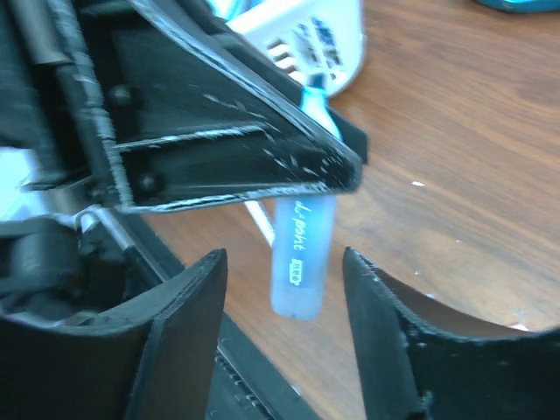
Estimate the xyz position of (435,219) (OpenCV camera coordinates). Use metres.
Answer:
(0.140, 0.004, 0.323)

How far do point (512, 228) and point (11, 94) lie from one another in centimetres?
34.5

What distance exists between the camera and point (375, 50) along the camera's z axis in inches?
16.04

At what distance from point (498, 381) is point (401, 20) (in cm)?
45.7

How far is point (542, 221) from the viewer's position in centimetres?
29.2

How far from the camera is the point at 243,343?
350mm

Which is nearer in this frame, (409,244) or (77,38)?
(77,38)

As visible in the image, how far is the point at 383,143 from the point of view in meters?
0.366

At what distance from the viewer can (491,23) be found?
1.204 ft

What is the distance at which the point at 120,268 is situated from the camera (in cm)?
40.7

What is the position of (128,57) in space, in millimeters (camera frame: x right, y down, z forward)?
(-49, -49, 105)

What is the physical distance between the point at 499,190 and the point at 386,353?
289 mm

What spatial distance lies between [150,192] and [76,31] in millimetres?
51

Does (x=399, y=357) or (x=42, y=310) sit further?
(x=42, y=310)

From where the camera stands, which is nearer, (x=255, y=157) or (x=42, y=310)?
(x=255, y=157)

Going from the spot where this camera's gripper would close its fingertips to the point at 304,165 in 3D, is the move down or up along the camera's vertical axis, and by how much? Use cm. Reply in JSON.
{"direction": "up", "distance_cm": 3.4}

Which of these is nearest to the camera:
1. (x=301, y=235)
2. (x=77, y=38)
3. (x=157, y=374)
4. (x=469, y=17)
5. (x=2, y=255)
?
(x=157, y=374)

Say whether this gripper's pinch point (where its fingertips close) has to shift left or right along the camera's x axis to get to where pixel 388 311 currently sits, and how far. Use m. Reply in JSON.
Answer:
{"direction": "right", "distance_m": 0.026}

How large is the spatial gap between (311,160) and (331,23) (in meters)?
0.247

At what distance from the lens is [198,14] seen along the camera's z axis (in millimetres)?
118

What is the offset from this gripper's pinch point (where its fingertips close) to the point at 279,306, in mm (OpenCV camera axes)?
(-2, 22, 0)

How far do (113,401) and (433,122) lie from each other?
14.52 inches

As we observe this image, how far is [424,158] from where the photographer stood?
345 mm

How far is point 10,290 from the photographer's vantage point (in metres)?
0.278

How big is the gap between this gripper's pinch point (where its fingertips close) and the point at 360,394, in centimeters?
21.4

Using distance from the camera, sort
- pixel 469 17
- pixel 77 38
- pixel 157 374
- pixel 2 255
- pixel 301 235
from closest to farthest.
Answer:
1. pixel 157 374
2. pixel 77 38
3. pixel 301 235
4. pixel 2 255
5. pixel 469 17

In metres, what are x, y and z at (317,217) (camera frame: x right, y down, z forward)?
(0.011, 0.001, 0.127)
